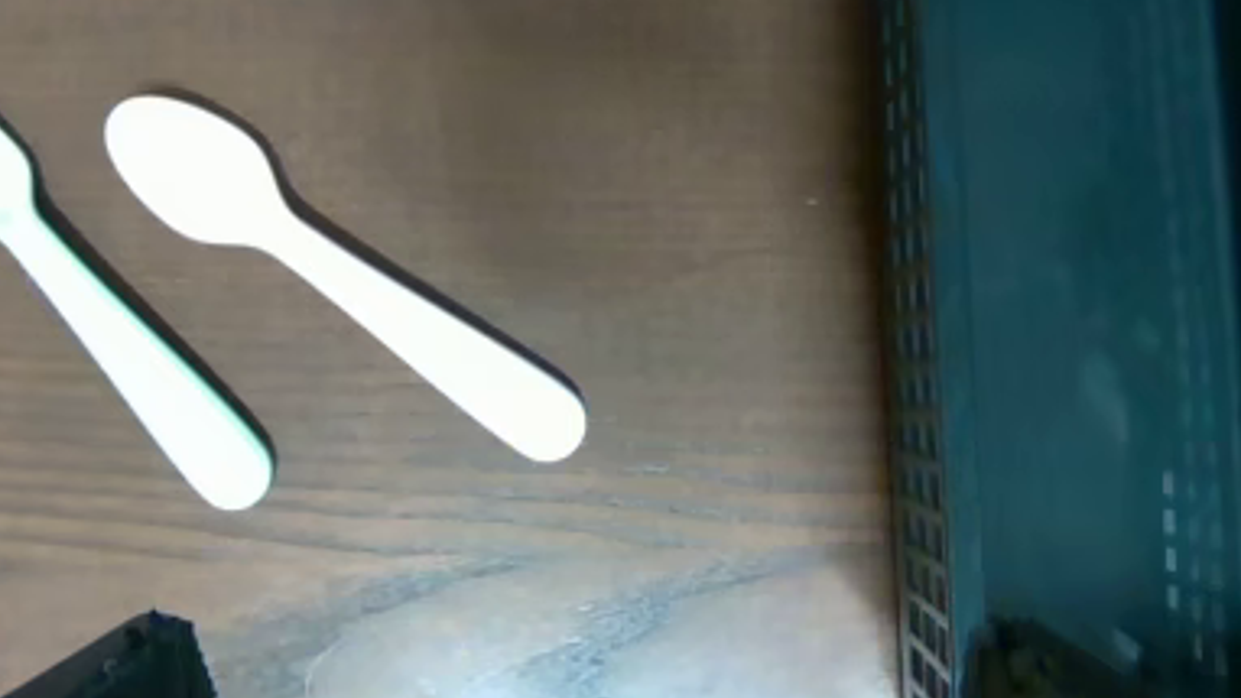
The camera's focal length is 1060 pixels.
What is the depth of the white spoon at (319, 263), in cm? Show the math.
Real size ≈ 16.5 cm
Opposite edges: (114, 109), (569, 450)
Apparent size = √((569 - 114)² + (450 - 109)²) = 569 px
Depth = focal length × real size / apparent size = 1060 × 16.5 / 569 = 30.7 cm
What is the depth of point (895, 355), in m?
0.290
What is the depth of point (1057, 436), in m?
0.299
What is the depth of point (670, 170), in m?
0.308
